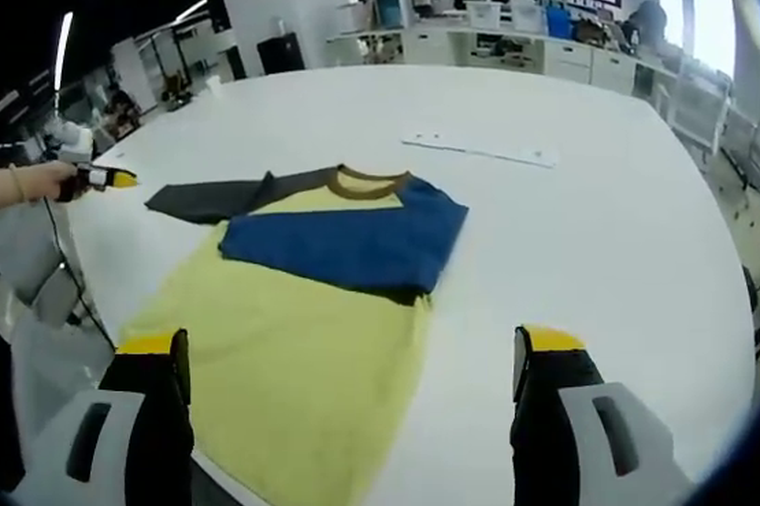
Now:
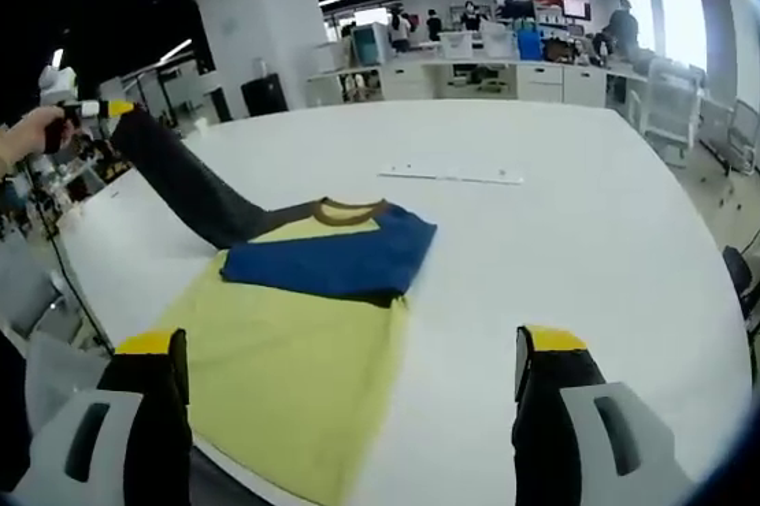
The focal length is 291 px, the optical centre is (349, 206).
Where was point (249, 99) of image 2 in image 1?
[265, 57]
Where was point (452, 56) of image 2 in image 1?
[478, 26]
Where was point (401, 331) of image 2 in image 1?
[424, 335]
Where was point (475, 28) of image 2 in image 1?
[503, 0]
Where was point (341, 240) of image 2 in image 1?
[358, 216]
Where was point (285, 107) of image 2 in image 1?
[302, 66]
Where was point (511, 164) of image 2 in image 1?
[548, 145]
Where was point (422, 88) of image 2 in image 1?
[445, 55]
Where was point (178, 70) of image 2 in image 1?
[194, 29]
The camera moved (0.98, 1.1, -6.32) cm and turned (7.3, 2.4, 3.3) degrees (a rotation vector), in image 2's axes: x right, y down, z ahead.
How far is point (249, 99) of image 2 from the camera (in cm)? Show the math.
Same point in image 1: (265, 57)
Lens distortion: too large to triangulate
Depth by eye ≈ 272.9 cm
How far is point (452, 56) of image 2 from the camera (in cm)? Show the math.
Same point in image 1: (478, 26)
Lens distortion: too large to triangulate
Depth by eye ≈ 203.1 cm
